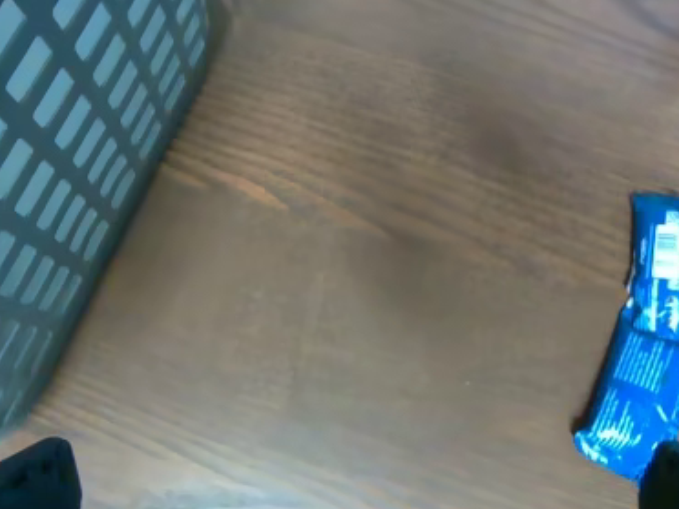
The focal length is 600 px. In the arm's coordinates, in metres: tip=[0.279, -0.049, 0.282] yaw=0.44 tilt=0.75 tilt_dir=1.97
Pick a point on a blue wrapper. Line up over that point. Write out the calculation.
Blue wrapper: at (658, 342)
Spot straight below the gripper: (337, 448)
Error right in the image ≈ 0.202 m
Error up in the image ≈ 0.066 m
Image right, in the arm's axes = (cos(yaw), sin(yaw)) = (cos(0.44), sin(0.44)) = (0.905, 0.426)
Image up, in the arm's axes = (-sin(yaw), cos(yaw)) = (-0.426, 0.905)
Move = error right × image right + error up × image up = 0.202 × (0.905, 0.426) + 0.066 × (-0.426, 0.905) = (0.155, 0.146) m
Goal = tip + move = (0.279, -0.049) + (0.155, 0.146) = (0.434, 0.097) m
Distance to move = √(0.155² + 0.146²) = 0.213 m
Lined up before the move (within 0.02 m)? 0.213 ≥ 0.02, so no
